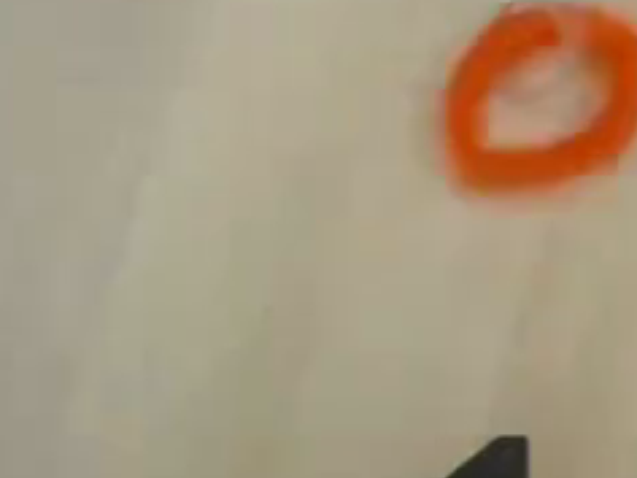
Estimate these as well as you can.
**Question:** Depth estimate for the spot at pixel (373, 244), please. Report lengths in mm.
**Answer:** 215 mm

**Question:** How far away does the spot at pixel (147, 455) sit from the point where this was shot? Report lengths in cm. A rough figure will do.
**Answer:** 21 cm

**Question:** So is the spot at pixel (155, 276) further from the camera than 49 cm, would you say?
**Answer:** no

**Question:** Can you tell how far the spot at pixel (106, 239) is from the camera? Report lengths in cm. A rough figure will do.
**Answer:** 22 cm

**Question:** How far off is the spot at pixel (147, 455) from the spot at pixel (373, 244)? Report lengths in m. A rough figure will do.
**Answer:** 0.07 m

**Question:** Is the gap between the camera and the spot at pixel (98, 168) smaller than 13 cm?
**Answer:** no

